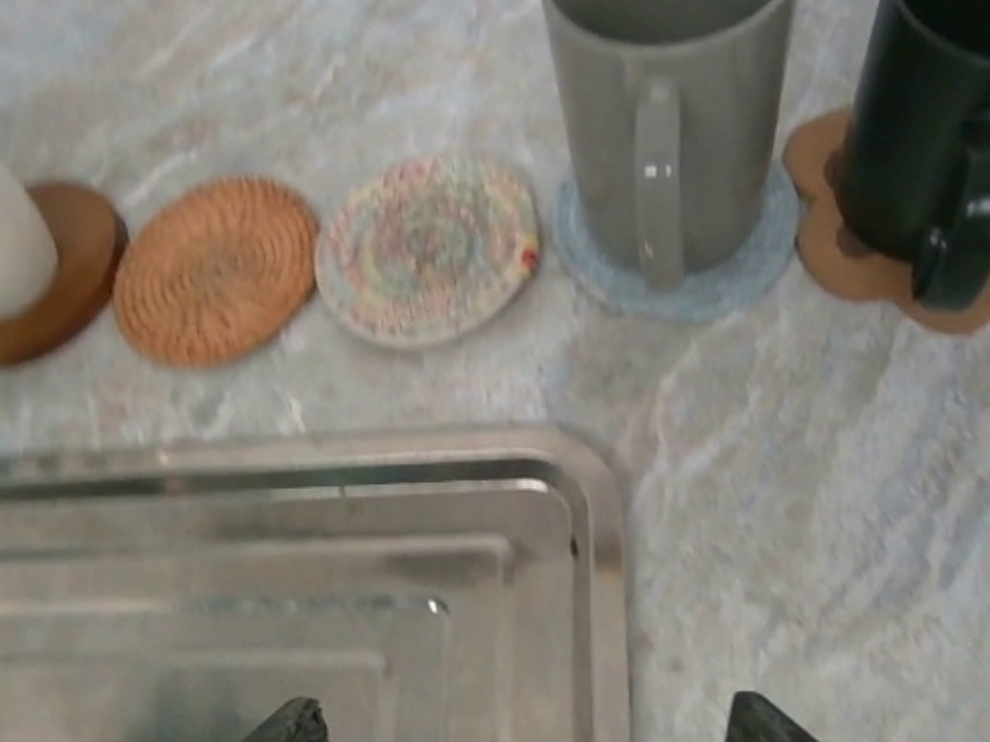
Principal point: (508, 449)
**Question:** Compute the position of the grey mug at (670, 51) relative to the camera in centimeters. Axis convention: x right, y down, z forward.
**Answer:** (4.7, -11.4, 22.7)

